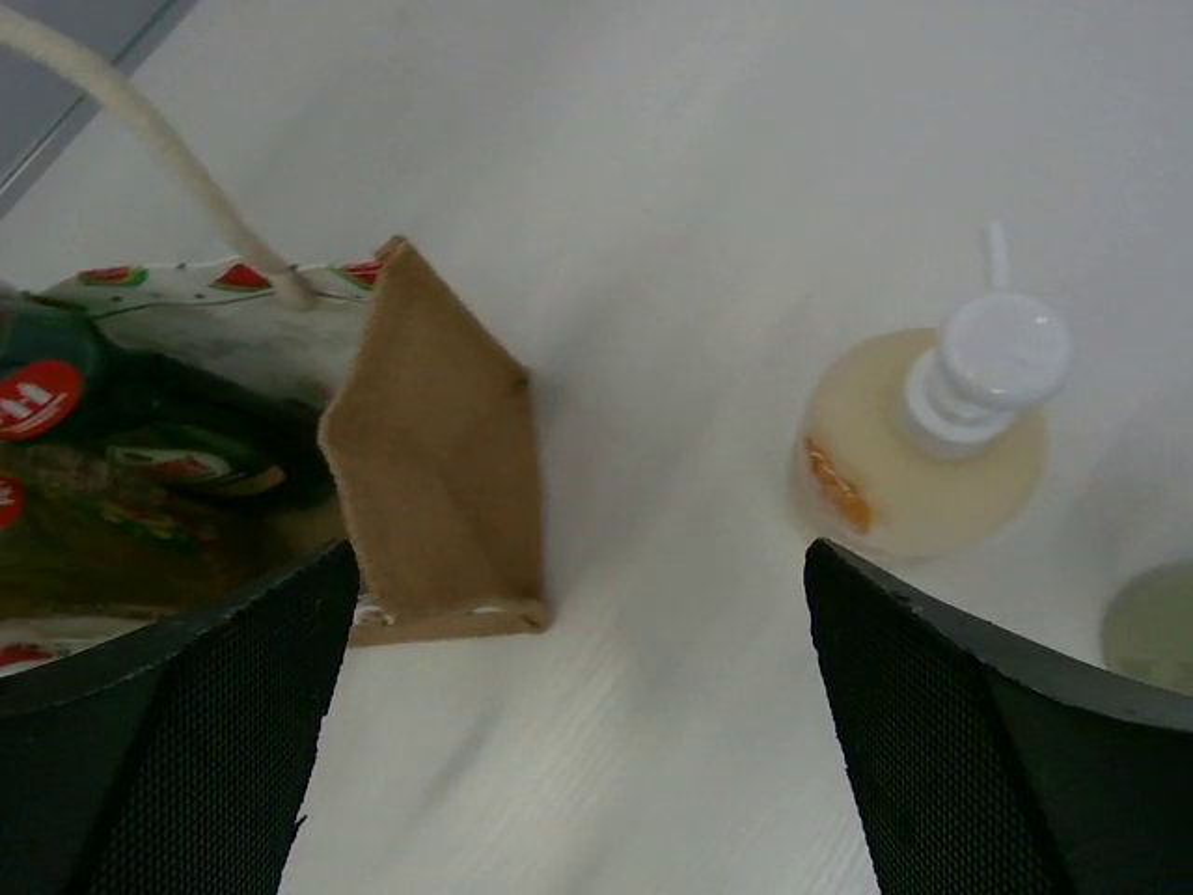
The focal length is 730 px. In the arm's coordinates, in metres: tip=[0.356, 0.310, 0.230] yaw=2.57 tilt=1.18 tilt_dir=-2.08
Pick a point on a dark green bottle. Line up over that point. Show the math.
Dark green bottle: at (226, 446)
Spot straight below the gripper: (653, 627)
Offset right in the image ≈ -0.176 m
Offset up in the image ≈ 0.071 m
Image right, in the arm's axes = (cos(yaw), sin(yaw)) = (cos(2.57), sin(2.57)) = (-0.841, 0.541)
Image up, in the arm's axes = (-sin(yaw), cos(yaw)) = (-0.541, -0.841)
Move = offset right * image right + offset up * image up = -0.176 * (-0.841, 0.541) + 0.071 * (-0.541, -0.841) = (0.110, -0.155) m
New position = tip + move = (0.356, 0.310) + (0.110, -0.155) = (0.466, 0.155) m
Distance to move = sqrt(0.110^2 + (-0.155)^2) = 0.190 m
Lined up before moving (within 0.02 m)? 0.190 >= 0.02, so no
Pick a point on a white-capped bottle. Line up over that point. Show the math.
White-capped bottle: at (921, 448)
Spot straight below the gripper: (653, 627)
Offset right in the image ≈ 0.091 m
Offset up in the image ≈ 0.040 m
Image right, in the arm's axes = (cos(yaw), sin(yaw)) = (cos(2.57), sin(2.57)) = (-0.841, 0.541)
Image up, in the arm's axes = (-sin(yaw), cos(yaw)) = (-0.541, -0.841)
Move = offset right * image right + offset up * image up = 0.091 * (-0.841, 0.541) + 0.040 * (-0.541, -0.841) = (-0.098, 0.016) m
New position = tip + move = (0.356, 0.310) + (-0.098, 0.016) = (0.258, 0.326) m
Distance to move = sqrt((-0.098)^2 + 0.016^2) = 0.099 m
Lined up before moving (within 0.02 m)? 0.099 >= 0.02, so no
